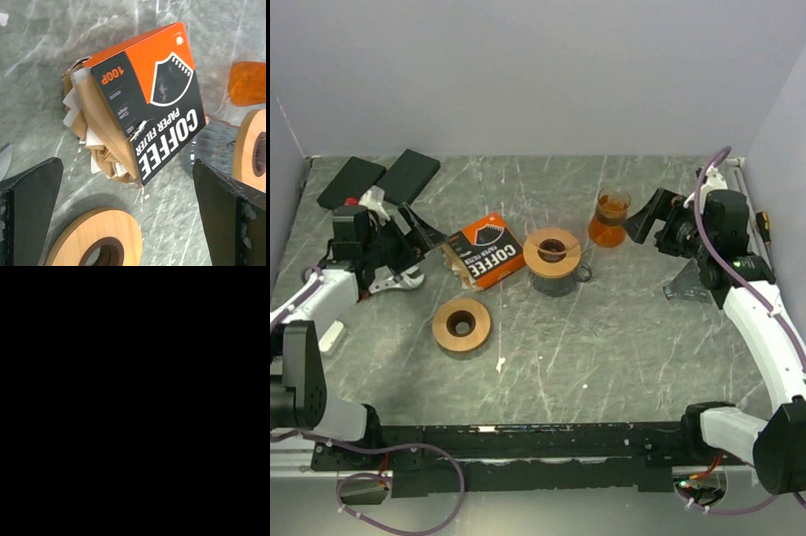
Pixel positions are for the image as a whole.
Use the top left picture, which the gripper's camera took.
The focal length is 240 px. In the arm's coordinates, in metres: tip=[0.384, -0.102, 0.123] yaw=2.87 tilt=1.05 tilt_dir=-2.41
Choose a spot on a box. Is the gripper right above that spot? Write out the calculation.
Box: pixel (126, 172)
Where the gripper would land: (52, 146)
Gap right in the image ≈ 0.072 m
Gap up in the image ≈ -0.032 m
Image right, in the arm's axes = (cos(yaw), sin(yaw)) = (cos(2.87), sin(2.87)) = (-0.963, 0.268)
Image up, in the arm's axes = (-sin(yaw), cos(yaw)) = (-0.268, -0.963)
Move = gap right × image right + gap up × image up = 0.072 × (-0.963, 0.268) + (-0.032) × (-0.268, -0.963) = (-0.061, 0.050) m
Target = tip + move = (0.384, -0.102) + (-0.061, 0.050) = (0.323, -0.052) m
Length of the move = √((-0.061)² + 0.050²) = 0.079 m
Lined up (within 0.02 m)? 0.079 ≥ 0.02, so no
